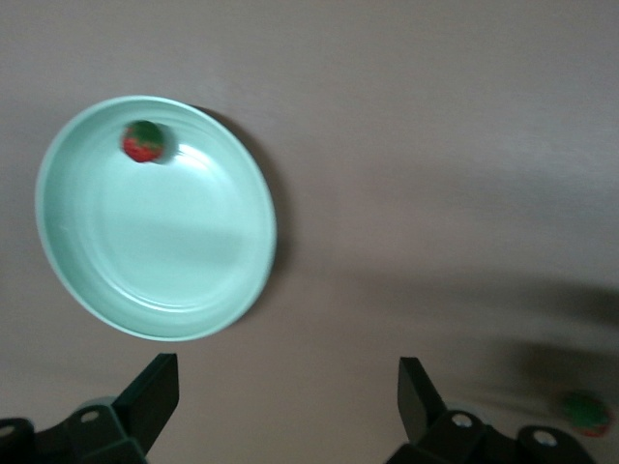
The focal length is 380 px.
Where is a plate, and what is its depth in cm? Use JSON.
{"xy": [160, 246], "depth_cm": 32.0}
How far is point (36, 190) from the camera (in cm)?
33.0
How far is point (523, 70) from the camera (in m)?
0.264
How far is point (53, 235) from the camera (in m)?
0.313
